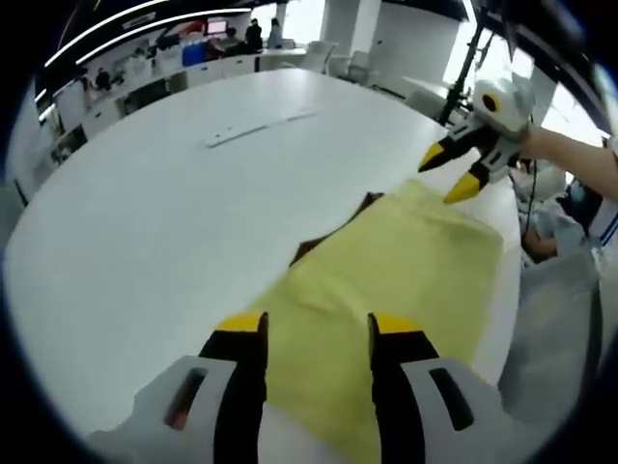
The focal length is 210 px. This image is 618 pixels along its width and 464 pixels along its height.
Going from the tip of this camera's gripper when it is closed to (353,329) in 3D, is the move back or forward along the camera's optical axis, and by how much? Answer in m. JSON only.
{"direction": "forward", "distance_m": 0.034}

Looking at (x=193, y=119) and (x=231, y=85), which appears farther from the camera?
(x=231, y=85)

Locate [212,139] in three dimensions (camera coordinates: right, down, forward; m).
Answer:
(-0.196, -0.166, 0.325)

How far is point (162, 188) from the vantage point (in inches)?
9.41

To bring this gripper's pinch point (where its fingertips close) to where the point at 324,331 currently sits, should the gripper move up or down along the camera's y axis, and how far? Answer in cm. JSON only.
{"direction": "down", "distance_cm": 3.5}

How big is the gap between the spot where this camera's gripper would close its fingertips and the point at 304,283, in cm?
5.5

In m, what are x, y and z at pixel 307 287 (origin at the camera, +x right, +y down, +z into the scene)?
(-0.008, 0.053, 0.177)

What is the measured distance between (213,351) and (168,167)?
326mm

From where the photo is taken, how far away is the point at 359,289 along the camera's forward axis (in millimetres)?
183

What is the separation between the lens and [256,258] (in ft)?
0.648

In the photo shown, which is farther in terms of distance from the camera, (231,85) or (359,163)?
(231,85)

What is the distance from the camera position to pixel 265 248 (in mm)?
206

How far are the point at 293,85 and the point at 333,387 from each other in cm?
82.0

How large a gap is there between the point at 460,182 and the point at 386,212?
102 millimetres

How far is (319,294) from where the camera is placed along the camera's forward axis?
175mm

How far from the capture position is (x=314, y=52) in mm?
1743

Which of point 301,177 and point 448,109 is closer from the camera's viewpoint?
point 301,177

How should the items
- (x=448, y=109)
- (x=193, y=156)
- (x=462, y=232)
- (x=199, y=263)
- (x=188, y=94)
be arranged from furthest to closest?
(x=448, y=109), (x=188, y=94), (x=193, y=156), (x=462, y=232), (x=199, y=263)

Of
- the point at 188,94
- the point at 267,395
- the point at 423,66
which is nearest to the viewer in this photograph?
the point at 267,395

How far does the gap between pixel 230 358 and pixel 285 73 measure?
1.070 metres

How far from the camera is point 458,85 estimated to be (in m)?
0.583

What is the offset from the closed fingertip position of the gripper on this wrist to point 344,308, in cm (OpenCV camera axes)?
(2.6, 2.0, 4.5)

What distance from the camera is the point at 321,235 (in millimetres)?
225

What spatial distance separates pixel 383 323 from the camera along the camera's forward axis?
0.094 metres

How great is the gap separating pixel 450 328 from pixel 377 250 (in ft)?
0.392

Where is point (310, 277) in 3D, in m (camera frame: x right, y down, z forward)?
(-0.006, 0.045, 0.183)

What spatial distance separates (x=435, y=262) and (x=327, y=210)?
0.145 m
